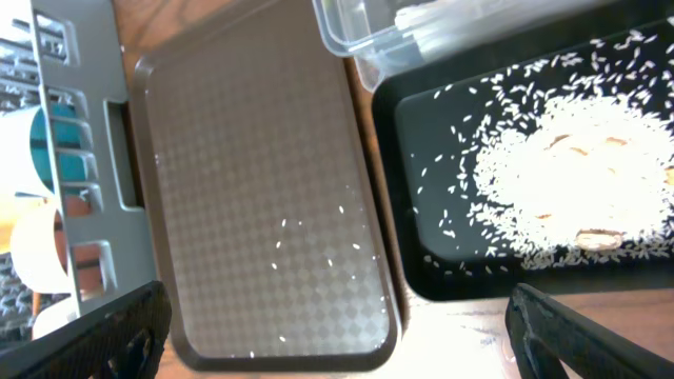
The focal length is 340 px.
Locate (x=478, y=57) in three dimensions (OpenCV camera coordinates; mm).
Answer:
(118, -106, 276)

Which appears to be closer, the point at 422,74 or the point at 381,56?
the point at 381,56

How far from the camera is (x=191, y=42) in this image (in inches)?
16.57

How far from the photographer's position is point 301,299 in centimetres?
36.2

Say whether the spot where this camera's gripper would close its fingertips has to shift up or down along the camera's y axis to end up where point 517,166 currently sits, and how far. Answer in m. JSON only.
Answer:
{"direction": "up", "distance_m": 0.052}

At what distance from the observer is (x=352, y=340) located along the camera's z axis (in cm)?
33.8

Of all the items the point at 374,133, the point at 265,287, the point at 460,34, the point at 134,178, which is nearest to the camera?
the point at 460,34

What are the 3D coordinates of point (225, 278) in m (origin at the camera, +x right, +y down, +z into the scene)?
(-0.127, 0.107, 0.403)

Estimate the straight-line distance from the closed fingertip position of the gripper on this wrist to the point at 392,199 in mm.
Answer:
222

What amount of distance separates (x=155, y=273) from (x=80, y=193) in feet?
0.430

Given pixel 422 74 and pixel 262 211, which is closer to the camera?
pixel 422 74

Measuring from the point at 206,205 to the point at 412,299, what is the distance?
0.260 metres

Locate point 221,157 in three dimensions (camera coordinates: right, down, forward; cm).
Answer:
(-13.3, -3.6, 40.5)

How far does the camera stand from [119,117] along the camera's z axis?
460 mm

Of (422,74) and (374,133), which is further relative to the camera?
(374,133)

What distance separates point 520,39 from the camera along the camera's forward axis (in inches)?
10.17

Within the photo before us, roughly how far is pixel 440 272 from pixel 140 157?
397mm

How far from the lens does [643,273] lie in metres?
0.242

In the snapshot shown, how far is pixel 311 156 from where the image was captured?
35.7cm

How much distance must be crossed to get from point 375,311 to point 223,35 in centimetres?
35.3

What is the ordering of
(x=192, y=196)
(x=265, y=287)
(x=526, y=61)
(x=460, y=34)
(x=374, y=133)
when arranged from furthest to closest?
(x=192, y=196) → (x=265, y=287) → (x=374, y=133) → (x=526, y=61) → (x=460, y=34)

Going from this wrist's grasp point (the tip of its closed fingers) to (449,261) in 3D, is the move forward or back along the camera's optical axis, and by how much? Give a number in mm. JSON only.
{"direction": "forward", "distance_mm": 209}

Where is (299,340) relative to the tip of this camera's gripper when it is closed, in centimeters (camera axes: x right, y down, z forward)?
(-3.6, 12.7, 26.8)

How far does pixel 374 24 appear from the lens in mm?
327

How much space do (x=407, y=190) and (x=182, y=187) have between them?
28.2 centimetres

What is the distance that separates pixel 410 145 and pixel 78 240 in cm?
37.1

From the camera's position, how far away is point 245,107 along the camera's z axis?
1.281ft
